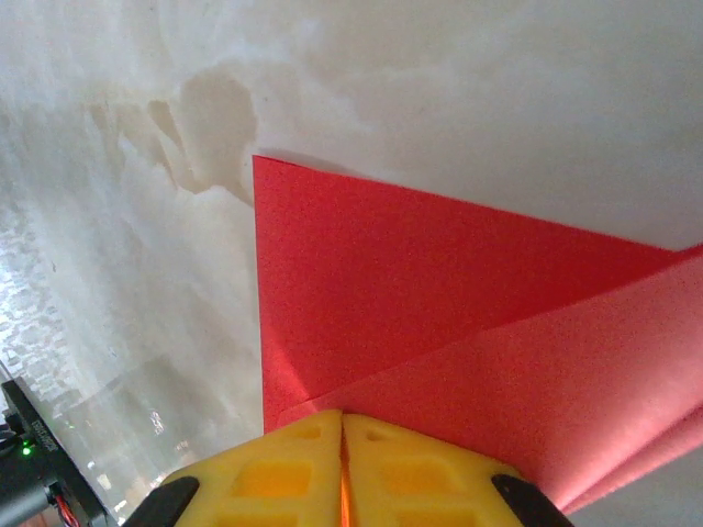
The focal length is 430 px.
<question>From this vantage point, how far off is point x=310, y=55 in cm? Just the number.</question>
<answer>6.9</answer>
<question>Could you estimate how far point x=588, y=344 is from the camera in cm? Just the number.</question>
<answer>5.5</answer>
<question>Between point x=85, y=424 and point x=477, y=369, what's closest to the camera?</question>
<answer>point x=477, y=369</answer>
<question>how about point x=116, y=417, is it farther than 40 cm from the camera
Yes or no?</question>
<answer>no</answer>
